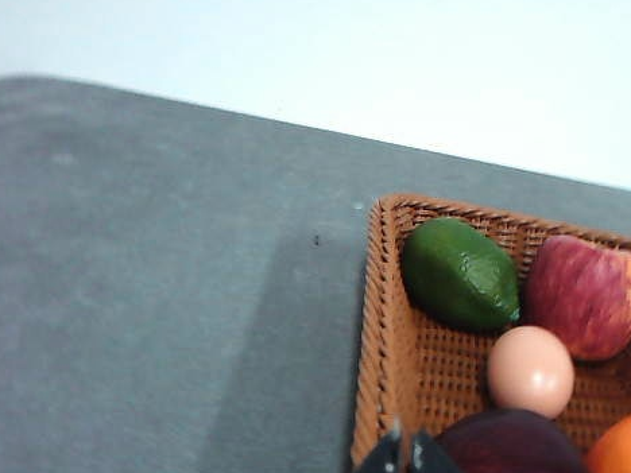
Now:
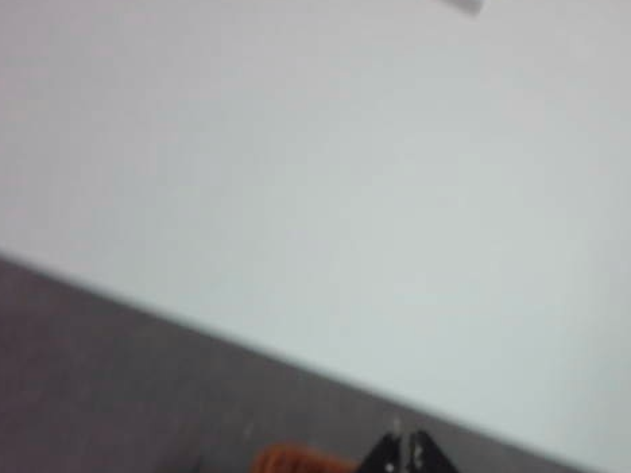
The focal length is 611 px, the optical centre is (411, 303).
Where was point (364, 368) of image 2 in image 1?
[468, 135]
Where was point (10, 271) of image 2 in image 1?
[90, 91]
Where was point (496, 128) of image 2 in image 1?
out of view
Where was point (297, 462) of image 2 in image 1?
[416, 206]
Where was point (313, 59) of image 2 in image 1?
out of view
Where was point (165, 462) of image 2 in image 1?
[283, 237]
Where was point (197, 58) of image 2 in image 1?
out of view
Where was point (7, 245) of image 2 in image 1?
[79, 66]
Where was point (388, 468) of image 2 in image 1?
on the gripper
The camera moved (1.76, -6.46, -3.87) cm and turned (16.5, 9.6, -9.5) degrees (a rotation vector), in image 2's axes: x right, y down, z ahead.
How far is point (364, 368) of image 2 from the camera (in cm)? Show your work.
Match in image 1: (468, 135)
Lens distortion: small
With the camera's turn undone = (468, 135) rotated by (-16.5, -9.6, 9.5) degrees = (377, 318)
Shift in y = 318 - 368 = -50 px
Pixels from centre = 318 - 303 = 15 px
Depth = (focal length * move down - pixels from centre * move ahead) / shift = (611 * (-6.46) - 15 * (-3.87)) / (-50) = (-3947.06 - (-58.05)) / (-50) = -3889.01 / (-50) = 77.8 cm
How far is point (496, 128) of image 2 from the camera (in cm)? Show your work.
Match in image 1: out of view, so can't triangulate
Depth: about 70.5 cm
